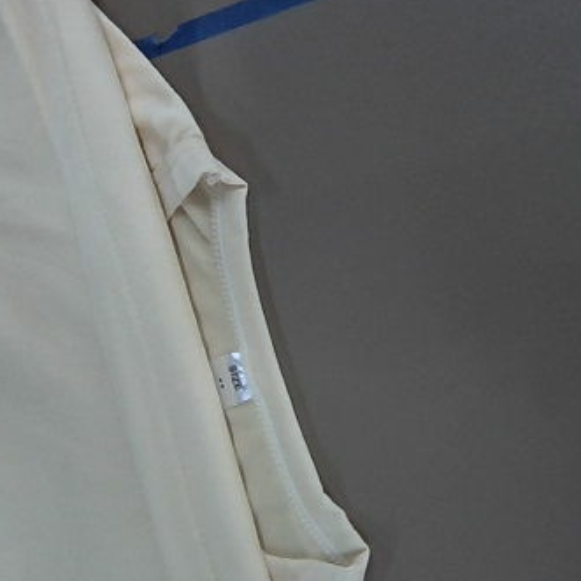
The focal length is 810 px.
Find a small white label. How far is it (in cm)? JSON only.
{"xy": [236, 390], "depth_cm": 32.5}
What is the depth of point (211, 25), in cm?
32.7
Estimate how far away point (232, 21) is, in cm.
32.4
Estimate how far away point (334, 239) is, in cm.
31.1
